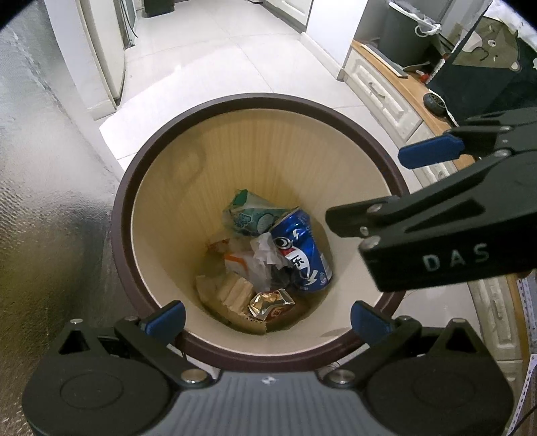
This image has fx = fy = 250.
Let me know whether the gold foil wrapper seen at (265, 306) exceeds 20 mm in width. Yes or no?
yes
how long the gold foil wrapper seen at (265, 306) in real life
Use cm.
5.5 cm
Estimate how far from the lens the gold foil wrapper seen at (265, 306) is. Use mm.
319 mm
